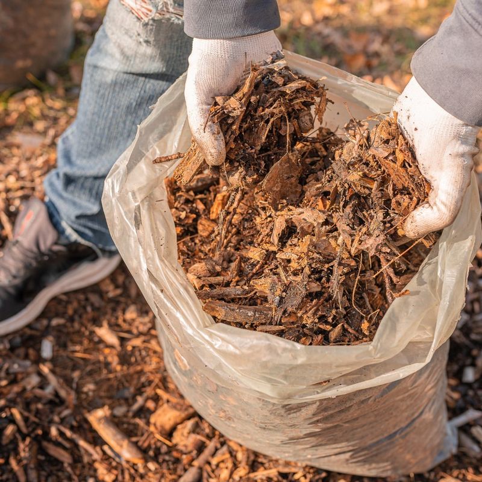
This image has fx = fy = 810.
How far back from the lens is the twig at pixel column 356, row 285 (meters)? Around 0.926 m.
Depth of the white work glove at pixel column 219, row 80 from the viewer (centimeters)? Around 91.1 cm.
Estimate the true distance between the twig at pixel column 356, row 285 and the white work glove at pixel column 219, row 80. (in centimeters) Around 28.1 cm.
